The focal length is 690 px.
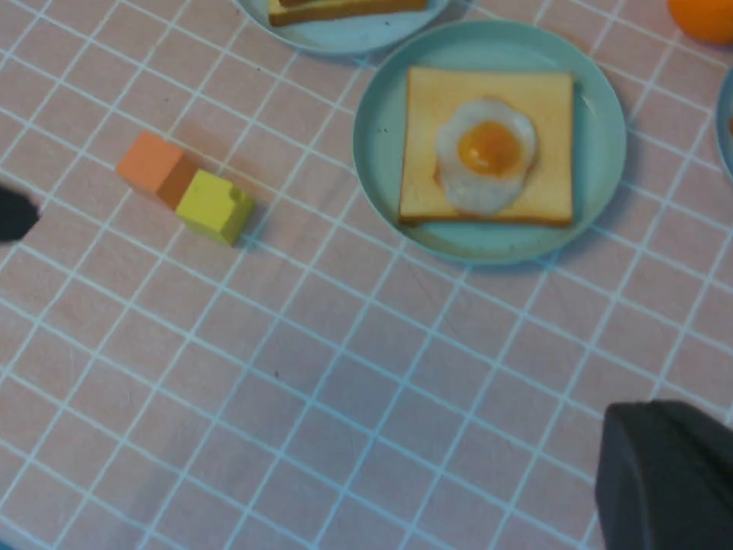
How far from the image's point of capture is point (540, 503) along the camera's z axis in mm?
436

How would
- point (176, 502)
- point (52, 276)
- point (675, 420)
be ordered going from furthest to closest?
point (52, 276), point (176, 502), point (675, 420)

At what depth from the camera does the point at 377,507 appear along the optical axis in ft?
1.45

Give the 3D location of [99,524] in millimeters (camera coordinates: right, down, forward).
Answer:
(-172, 161, 449)

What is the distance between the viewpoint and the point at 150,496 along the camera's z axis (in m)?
0.45

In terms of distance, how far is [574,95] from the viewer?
510mm

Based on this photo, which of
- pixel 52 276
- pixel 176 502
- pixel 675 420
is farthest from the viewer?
pixel 52 276

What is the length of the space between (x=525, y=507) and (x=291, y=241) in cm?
23.8

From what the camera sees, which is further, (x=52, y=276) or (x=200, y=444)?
(x=52, y=276)

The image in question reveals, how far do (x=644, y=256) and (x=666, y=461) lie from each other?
427 mm

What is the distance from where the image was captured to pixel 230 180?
51.1 cm

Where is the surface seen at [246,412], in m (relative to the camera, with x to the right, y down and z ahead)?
(-0.081, 0.092, 0.464)

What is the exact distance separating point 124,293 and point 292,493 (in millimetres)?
183

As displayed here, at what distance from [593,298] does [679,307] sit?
5.6cm

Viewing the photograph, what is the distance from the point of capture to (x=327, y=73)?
0.53 m

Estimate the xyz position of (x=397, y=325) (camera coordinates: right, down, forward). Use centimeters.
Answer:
(2.1, 3.5, 47.4)

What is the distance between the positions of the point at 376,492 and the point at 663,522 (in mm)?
384

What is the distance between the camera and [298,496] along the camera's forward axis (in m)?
0.45

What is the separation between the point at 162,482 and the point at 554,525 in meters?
0.25

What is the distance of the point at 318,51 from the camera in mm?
514

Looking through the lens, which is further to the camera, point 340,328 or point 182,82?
point 182,82

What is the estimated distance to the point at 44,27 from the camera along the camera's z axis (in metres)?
0.56

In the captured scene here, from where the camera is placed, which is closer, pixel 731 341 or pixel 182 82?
pixel 731 341
